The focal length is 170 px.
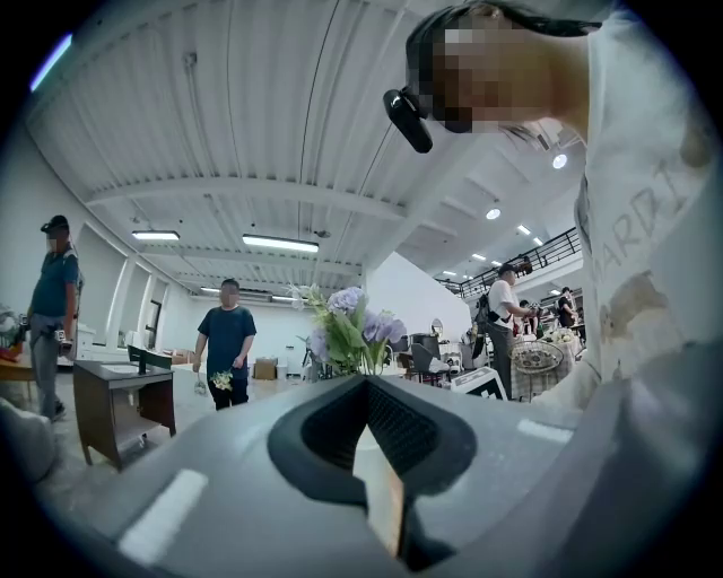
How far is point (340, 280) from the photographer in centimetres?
453.5

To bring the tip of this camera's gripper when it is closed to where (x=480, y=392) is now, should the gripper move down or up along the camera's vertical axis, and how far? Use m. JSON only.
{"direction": "down", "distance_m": 0.077}

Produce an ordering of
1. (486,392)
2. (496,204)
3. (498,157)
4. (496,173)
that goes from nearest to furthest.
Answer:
1. (486,392)
2. (498,157)
3. (496,173)
4. (496,204)

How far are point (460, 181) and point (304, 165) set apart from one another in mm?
1638

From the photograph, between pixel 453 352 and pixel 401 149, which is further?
pixel 453 352

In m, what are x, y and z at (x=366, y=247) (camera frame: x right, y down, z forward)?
(0.062, -0.813, 3.162)

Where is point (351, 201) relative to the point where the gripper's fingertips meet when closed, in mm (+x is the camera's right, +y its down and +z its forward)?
(-145, -1129, 1802)

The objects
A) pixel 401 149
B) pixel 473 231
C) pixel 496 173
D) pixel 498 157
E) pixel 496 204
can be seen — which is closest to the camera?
pixel 401 149

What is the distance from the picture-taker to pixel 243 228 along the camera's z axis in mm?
2384

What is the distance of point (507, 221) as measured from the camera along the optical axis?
210.86 inches

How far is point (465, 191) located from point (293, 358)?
775.9cm

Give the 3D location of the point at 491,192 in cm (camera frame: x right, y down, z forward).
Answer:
(423.5, -324.6, 437.4)

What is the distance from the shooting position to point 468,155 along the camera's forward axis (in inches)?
45.31

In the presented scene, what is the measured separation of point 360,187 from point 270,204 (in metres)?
1.24

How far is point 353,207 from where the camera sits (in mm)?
1960

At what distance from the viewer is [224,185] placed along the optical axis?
143.8 cm

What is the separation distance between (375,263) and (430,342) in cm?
214.6

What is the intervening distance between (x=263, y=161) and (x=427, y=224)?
6.37m

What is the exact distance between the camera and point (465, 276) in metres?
9.12

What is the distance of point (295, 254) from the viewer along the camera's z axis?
3.31 metres

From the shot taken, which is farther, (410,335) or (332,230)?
(410,335)

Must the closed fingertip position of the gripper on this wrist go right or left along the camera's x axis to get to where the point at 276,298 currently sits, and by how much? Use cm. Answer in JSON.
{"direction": "left", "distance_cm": 258.4}

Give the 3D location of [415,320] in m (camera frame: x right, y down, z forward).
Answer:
(1.339, 0.760, 4.271)

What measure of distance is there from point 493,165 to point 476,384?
19.098ft

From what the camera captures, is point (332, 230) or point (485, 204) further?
point (485, 204)

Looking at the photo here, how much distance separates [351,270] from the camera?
12.476ft

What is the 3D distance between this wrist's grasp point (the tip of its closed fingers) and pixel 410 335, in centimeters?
411.7
